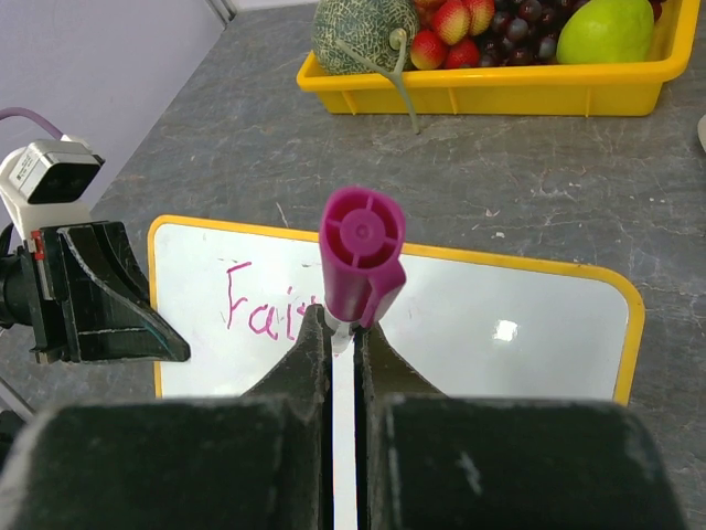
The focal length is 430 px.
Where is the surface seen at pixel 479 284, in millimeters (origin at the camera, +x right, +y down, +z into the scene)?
(63, 9, 211)

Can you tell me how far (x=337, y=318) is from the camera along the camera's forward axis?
3.89 inches

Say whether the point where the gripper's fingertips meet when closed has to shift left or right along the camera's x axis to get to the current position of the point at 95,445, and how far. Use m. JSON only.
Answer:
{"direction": "left", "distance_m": 0.017}

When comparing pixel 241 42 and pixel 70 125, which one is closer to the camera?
pixel 70 125

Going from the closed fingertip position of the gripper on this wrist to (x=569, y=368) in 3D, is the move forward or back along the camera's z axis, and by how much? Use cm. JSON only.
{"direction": "forward", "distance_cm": 4.9}

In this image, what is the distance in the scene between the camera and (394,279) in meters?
0.069

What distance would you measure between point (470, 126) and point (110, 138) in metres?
0.602

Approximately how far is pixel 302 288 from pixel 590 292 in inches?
5.97

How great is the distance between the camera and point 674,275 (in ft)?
1.006

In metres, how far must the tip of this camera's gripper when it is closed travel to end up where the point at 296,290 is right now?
0.116

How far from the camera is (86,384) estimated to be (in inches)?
19.19

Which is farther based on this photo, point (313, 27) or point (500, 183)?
point (313, 27)

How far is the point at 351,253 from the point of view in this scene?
2.52 inches

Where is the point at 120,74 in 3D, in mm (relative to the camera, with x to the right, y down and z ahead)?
(-386, -320, 715)

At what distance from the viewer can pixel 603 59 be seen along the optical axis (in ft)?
1.190

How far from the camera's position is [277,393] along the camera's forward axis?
81 millimetres

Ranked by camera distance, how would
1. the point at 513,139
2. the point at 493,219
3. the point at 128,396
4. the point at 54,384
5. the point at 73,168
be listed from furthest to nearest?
1. the point at 54,384
2. the point at 128,396
3. the point at 513,139
4. the point at 493,219
5. the point at 73,168

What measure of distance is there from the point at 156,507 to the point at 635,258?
1.221 ft

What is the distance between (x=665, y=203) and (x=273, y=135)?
441 millimetres

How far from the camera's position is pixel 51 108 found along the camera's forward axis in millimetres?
643

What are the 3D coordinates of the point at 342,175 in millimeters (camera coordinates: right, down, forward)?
(-10, -102, 484)

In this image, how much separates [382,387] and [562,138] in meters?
0.389

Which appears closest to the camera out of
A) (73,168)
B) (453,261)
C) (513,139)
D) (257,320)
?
(453,261)

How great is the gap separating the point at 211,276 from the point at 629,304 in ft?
0.780

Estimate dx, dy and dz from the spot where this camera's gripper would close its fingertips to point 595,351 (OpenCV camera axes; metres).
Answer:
(0.112, 0.020, 0.043)

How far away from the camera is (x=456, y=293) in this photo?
21.8 cm

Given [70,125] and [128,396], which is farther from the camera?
[70,125]
